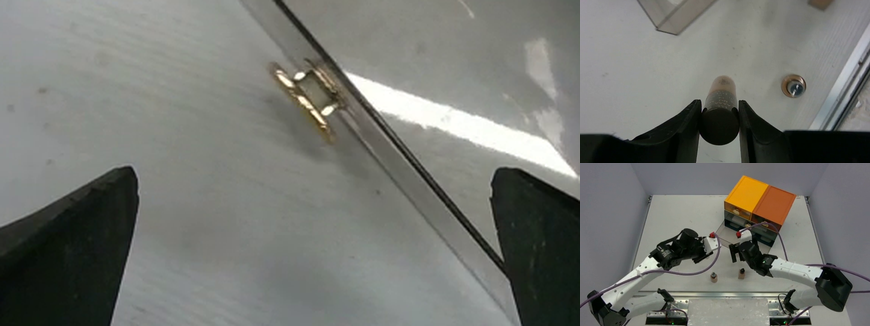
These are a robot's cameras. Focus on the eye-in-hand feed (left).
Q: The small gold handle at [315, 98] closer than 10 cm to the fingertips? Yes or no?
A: yes
